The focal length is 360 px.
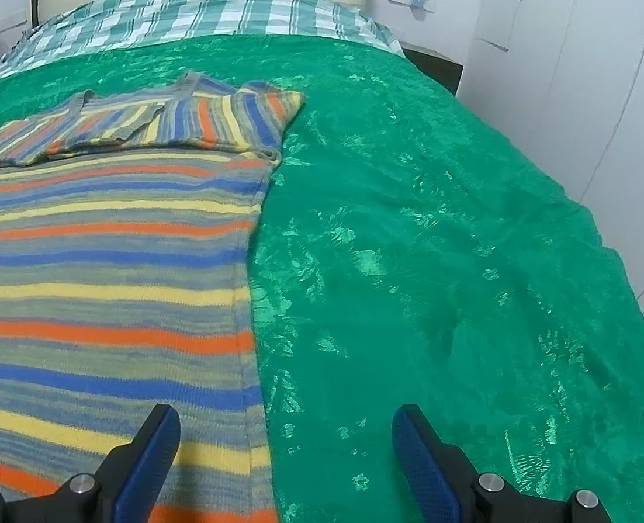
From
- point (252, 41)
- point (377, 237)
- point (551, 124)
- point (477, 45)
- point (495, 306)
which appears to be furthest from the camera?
point (477, 45)

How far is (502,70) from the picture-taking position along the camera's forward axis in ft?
4.55

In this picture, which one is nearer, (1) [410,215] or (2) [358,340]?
(2) [358,340]

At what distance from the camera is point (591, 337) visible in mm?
195

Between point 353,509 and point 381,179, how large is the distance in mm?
253

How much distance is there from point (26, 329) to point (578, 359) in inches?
12.77

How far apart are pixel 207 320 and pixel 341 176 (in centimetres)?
17.7

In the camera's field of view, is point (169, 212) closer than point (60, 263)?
No

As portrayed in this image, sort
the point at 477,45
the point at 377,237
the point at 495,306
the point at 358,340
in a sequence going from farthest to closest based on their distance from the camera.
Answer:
the point at 477,45, the point at 377,237, the point at 495,306, the point at 358,340

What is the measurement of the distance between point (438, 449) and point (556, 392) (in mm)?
130

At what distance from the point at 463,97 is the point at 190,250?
200.7cm

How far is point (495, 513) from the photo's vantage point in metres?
0.06

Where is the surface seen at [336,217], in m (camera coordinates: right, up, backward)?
(0.011, 0.031, -0.252)

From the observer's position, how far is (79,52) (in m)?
0.90

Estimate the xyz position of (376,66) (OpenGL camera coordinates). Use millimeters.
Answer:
(127, 427, -701)

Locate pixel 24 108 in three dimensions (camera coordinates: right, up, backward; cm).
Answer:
(-48.9, 29.3, -42.2)

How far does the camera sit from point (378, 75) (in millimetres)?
614

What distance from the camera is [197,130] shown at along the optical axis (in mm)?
328

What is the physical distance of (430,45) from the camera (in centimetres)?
165.0

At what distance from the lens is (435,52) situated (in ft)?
5.13

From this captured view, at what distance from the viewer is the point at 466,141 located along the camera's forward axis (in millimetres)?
416

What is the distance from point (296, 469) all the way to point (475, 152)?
1.305 feet

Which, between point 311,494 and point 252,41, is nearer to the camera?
point 311,494
